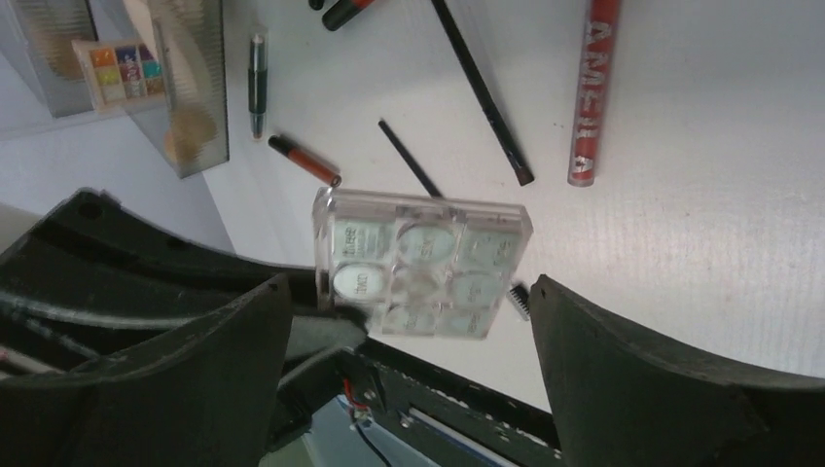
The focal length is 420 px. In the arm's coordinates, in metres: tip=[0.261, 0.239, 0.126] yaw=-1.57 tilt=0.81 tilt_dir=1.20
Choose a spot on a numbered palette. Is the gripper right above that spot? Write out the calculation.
Numbered palette: pixel (419, 255)
Where the gripper would land: (413, 279)
Gap right in the image ~ 0.000 m
Gap up in the image ~ 0.010 m
Image right, in the arm's axes = (cos(yaw), sin(yaw)) = (cos(-1.57), sin(-1.57)) = (0.001, -1.000)
Image up, in the arm's axes = (-sin(yaw), cos(yaw)) = (1.000, 0.001)
Move = gap right * image right + gap up * image up = 0.000 * (0.001, -1.000) + 0.010 * (1.000, 0.001) = (0.010, 0.000) m
Target = tip + move = (0.261, 0.239) + (0.010, 0.000) = (0.271, 0.239) m
Distance to move = sqrt(0.010**2 + 0.000**2) = 0.010 m
Lined up (within 0.02 m)? 0.010 < 0.02, so yes
